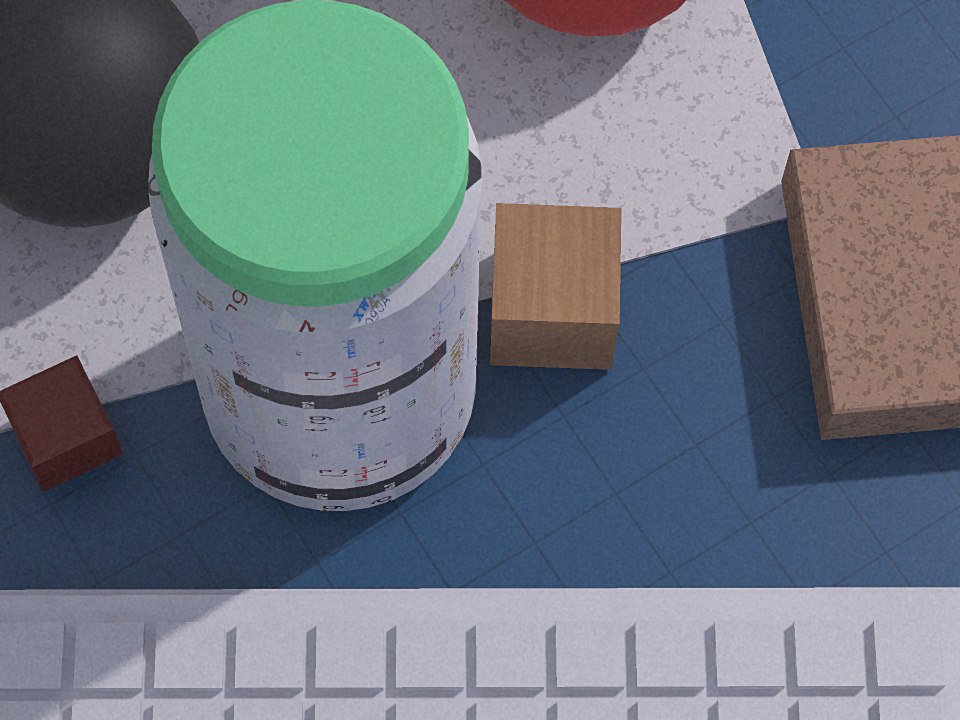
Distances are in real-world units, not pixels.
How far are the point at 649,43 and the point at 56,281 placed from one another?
0.557 feet

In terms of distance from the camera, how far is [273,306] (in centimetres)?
50.3

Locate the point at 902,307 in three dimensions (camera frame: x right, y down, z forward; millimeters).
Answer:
(105, -13, 621)

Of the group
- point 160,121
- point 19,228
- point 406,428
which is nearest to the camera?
point 160,121

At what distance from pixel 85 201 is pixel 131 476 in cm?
7.1

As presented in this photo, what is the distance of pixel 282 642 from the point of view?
59.3 centimetres

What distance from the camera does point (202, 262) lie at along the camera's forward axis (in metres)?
0.500

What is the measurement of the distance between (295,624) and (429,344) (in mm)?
94

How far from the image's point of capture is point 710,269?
0.648m

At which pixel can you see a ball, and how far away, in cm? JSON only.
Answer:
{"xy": [83, 104], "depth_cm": 59.3}

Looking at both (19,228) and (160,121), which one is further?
(19,228)

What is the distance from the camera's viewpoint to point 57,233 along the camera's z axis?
25.51 inches

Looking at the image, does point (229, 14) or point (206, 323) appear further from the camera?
point (229, 14)

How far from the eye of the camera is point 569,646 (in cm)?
59.4

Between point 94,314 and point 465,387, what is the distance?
10.7 cm

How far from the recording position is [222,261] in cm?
49.1

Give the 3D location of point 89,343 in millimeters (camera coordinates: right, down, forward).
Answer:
(-100, -4, 637)

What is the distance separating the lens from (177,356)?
636mm
